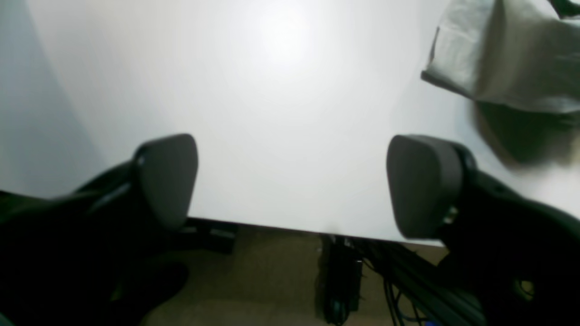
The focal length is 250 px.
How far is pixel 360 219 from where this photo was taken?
0.211 meters

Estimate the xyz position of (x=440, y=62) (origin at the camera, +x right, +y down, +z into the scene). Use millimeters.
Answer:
(122, -86, 205)

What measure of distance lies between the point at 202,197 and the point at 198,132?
0.053 m

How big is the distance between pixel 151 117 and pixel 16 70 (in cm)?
10.8

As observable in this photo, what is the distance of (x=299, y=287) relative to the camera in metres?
0.967

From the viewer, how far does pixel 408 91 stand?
0.685ft

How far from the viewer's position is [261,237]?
95.4cm

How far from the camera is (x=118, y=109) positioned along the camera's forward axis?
0.191 meters

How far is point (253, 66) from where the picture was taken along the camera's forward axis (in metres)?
0.198

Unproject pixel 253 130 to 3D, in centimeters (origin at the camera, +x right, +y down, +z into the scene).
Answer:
(-3.3, -2.9, 20.0)

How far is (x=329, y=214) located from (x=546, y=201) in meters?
0.200

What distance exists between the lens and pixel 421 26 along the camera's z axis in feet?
0.681

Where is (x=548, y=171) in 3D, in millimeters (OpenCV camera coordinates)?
(230, 6, 220)

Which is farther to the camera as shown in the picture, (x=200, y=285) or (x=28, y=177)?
(x=200, y=285)

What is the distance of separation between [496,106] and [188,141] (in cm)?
25.4

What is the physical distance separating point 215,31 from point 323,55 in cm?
8.8

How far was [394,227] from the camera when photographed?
21.3 centimetres

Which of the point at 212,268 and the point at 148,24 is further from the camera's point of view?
the point at 212,268

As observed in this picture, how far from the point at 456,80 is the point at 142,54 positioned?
256mm

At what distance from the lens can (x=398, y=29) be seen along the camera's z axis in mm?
206

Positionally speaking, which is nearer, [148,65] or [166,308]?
[148,65]
